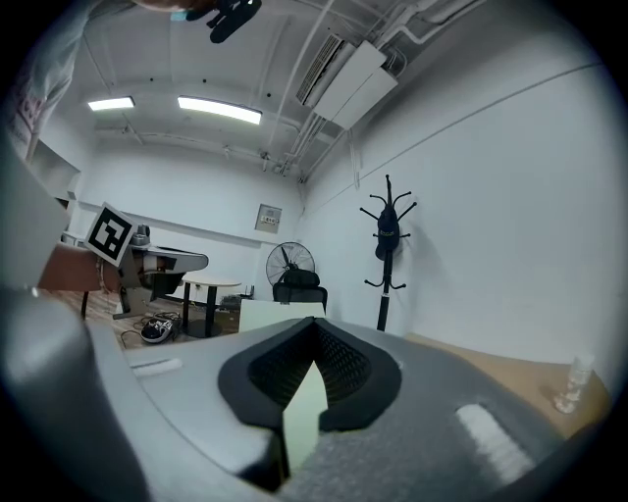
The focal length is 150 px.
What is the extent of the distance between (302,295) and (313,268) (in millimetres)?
705

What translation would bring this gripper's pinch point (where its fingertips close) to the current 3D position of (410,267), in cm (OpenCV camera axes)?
(62.9, 7.8, 75.4)

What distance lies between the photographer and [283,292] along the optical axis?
123.5 cm

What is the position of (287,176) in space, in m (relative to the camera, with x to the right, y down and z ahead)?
(-0.568, -1.500, 2.975)

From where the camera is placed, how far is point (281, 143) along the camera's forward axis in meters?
2.272

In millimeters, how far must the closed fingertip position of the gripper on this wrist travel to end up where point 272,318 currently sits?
433

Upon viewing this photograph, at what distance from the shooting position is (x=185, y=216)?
2081 millimetres

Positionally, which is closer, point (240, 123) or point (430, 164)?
point (430, 164)

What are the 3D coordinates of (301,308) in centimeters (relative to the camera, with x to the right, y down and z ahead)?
(-4.8, 23.1, 53.4)

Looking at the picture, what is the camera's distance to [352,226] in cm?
149.7

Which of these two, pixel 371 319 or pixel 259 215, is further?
pixel 259 215

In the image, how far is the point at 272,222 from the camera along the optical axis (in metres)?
2.779

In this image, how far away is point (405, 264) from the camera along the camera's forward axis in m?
0.895

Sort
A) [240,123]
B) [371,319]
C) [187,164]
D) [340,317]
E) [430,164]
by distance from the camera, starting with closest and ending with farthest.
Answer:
[430,164]
[371,319]
[340,317]
[240,123]
[187,164]

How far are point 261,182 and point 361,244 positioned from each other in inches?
94.17

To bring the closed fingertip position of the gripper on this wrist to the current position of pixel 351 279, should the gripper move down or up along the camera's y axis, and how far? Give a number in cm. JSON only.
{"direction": "down", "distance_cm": 25.8}

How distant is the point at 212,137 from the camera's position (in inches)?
79.02

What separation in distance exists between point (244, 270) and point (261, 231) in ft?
2.517

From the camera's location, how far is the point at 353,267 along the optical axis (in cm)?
137.0

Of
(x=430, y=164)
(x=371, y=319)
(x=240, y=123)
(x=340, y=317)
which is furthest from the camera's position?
(x=240, y=123)

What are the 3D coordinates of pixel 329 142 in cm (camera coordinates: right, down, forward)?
(23.7, -169.6, 211.5)

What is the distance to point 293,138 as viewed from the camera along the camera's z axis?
7.021 ft

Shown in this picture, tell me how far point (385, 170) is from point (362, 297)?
3.781 ft

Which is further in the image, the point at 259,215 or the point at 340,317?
the point at 259,215

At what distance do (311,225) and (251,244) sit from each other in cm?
116.8

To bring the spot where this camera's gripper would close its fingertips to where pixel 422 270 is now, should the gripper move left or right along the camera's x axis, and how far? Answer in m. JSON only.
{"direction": "right", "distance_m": 0.662}

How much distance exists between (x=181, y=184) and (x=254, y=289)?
2.377 m
